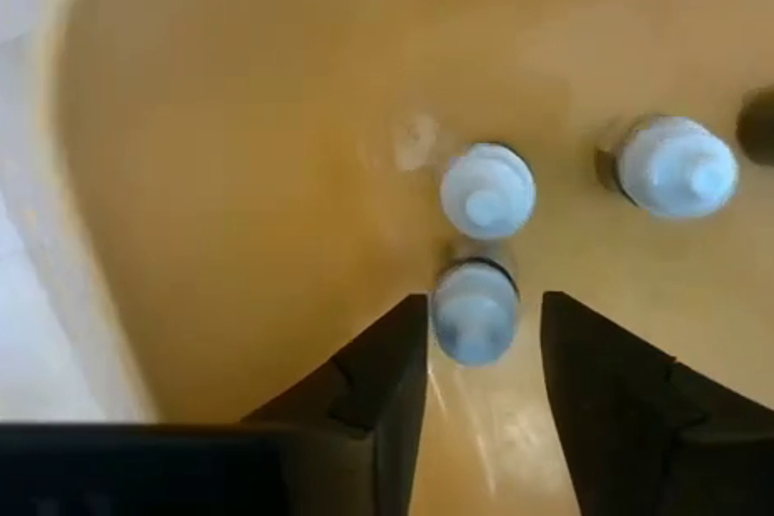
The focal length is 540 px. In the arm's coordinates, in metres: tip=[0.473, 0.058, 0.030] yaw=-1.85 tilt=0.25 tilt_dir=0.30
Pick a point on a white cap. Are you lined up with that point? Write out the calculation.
White cap: pixel (490, 185)
Going straight down, the gripper lands at: (490, 316)
Gap right in the image ≈ 0.000 m
Gap up in the image ≈ 0.027 m
Image right, in the arm's axes = (cos(yaw), sin(yaw)) = (cos(-1.85), sin(-1.85)) = (-0.276, -0.961)
Image up, in the arm's axes = (-sin(yaw), cos(yaw)) = (0.961, -0.276)
Move = gap right × image right + gap up × image up = 0.000 × (-0.276, -0.961) + 0.027 × (0.961, -0.276) = (0.026, -0.007) m
Target = tip + move = (0.473, 0.058) + (0.026, -0.007) = (0.499, 0.051) m
Distance to move = √(0.026² + (-0.007)²) = 0.027 m
Lined up (within 0.02 m)? 0.027 ≥ 0.02, so no
